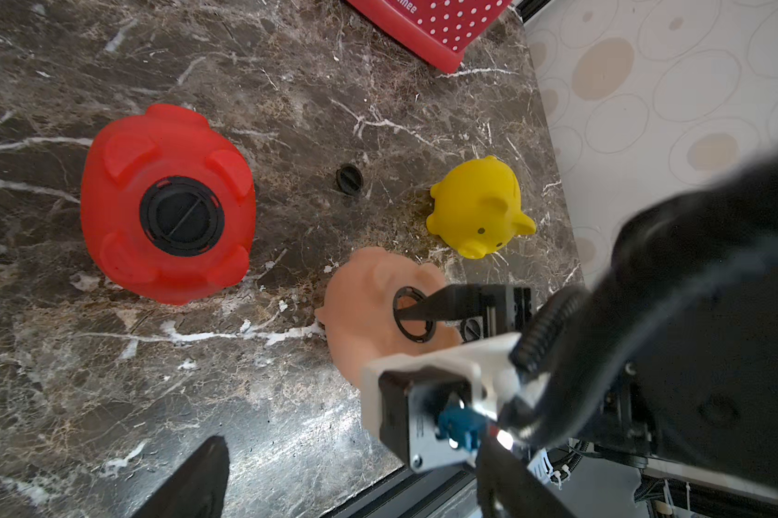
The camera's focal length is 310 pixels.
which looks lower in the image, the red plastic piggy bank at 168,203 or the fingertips The fingertips
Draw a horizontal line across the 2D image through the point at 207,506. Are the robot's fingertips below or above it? Above
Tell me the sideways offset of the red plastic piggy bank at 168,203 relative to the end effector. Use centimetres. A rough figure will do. Left 11 centimetres
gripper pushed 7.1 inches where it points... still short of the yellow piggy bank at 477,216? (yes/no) Yes
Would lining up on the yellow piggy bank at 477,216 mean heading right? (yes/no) Yes
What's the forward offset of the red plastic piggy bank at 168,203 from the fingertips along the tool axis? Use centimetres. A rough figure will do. 12 centimetres
